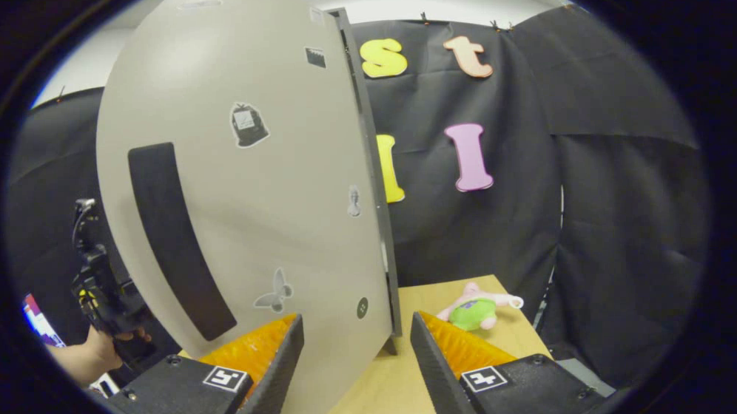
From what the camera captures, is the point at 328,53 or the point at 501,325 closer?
the point at 328,53

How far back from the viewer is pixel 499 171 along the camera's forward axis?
2.593 ft

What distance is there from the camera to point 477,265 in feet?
2.826

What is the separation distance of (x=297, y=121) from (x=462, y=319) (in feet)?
1.883

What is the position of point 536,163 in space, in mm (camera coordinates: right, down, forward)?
(668, -214, 754)

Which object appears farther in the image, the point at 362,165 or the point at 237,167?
the point at 362,165

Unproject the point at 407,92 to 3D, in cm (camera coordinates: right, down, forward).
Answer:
(15.5, -50.7, 81.3)

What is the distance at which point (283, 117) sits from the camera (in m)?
0.211

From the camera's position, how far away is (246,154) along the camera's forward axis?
17.3 centimetres

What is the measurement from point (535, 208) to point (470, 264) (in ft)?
1.237

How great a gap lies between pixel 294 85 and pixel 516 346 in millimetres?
698

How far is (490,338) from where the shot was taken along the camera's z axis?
1.457ft

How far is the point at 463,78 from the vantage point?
75.6cm

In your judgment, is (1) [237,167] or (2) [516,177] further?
(2) [516,177]

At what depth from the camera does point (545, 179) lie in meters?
0.757

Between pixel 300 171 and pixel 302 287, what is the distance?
0.135 m

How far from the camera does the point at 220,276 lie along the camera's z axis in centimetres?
14.3
